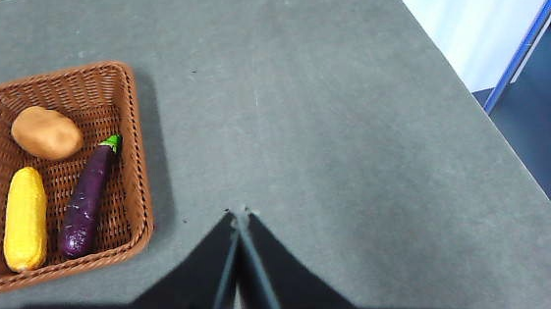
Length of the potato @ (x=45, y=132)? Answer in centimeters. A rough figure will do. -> 8 cm
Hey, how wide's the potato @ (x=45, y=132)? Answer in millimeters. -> 59 mm
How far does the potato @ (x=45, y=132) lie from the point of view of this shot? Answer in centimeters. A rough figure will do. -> 52 cm
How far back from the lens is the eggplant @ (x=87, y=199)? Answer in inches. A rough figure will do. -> 19 in
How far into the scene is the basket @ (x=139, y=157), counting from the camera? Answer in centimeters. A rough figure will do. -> 51 cm
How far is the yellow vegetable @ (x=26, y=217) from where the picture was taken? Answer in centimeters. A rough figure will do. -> 48 cm
